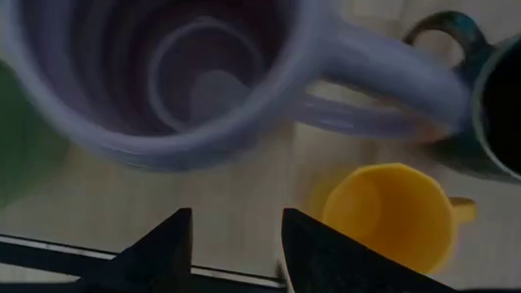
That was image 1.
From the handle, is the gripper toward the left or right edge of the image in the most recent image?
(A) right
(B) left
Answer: B
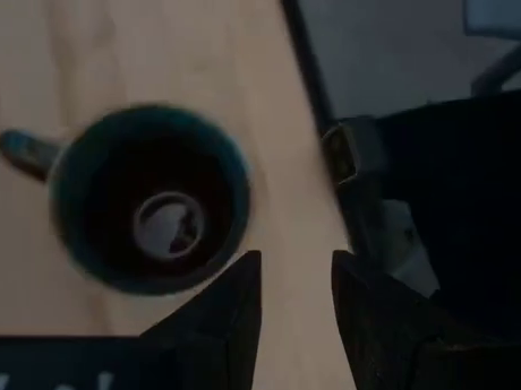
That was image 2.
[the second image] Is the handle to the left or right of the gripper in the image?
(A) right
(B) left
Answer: B
